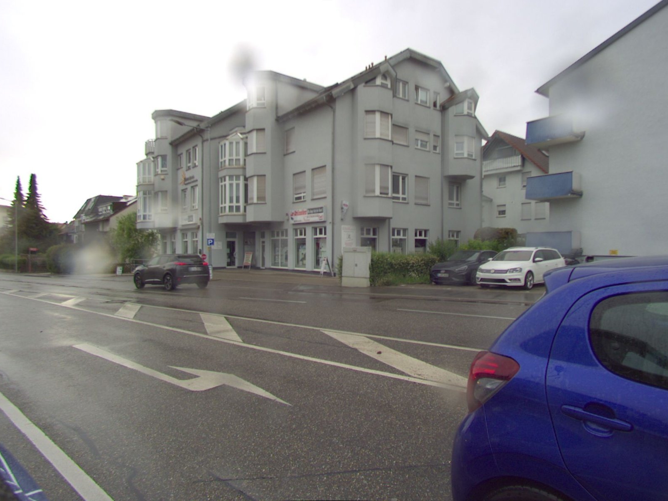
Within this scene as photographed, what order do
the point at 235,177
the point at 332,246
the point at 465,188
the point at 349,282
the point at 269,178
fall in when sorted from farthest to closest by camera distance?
the point at 465,188 > the point at 235,177 > the point at 269,178 > the point at 332,246 > the point at 349,282

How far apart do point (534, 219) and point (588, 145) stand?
1914 centimetres

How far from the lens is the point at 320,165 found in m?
23.0

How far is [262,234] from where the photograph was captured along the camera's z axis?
2914 cm

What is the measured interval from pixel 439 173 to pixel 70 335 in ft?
77.6

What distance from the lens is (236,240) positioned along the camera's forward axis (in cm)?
2980

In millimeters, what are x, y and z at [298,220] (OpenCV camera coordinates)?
(-2099, -1712, 24553)

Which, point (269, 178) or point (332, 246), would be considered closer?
point (332, 246)

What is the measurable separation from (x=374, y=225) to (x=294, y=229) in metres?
4.98

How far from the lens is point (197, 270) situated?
16.4 meters

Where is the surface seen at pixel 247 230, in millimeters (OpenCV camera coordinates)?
(-6302, -1414, 30211)

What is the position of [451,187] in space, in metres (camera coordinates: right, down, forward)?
(8.91, -4.64, 31.66)

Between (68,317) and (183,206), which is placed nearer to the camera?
(68,317)

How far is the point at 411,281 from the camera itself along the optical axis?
17.6m

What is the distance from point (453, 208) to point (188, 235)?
1913cm

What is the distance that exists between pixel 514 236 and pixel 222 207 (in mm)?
18944

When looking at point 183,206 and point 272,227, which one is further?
point 183,206

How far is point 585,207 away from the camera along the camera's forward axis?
1948cm

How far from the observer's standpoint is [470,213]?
96.7 ft

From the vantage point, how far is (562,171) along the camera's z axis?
20270 millimetres

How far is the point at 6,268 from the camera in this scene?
2123 inches

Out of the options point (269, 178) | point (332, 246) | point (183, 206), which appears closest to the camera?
point (332, 246)

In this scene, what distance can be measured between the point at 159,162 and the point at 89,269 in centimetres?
1288
